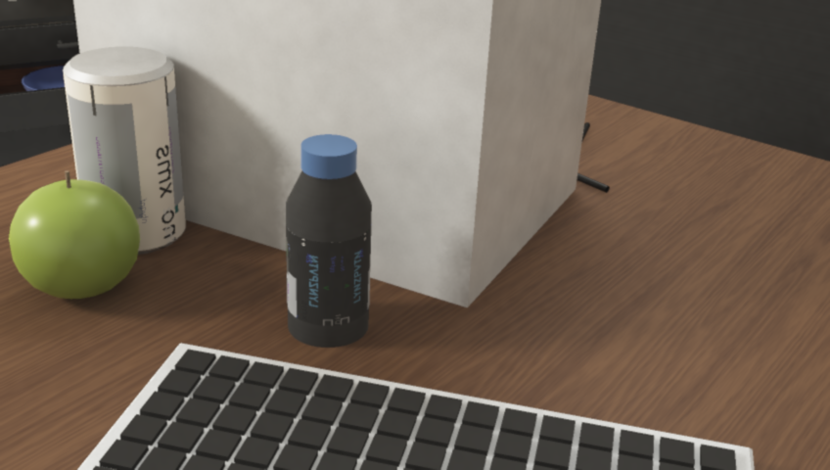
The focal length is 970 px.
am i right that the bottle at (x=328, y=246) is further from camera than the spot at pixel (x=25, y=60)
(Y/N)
N.

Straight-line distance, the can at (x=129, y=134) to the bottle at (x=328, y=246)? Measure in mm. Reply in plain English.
About 161 mm apart.

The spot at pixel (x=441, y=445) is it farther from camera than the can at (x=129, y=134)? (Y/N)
N.

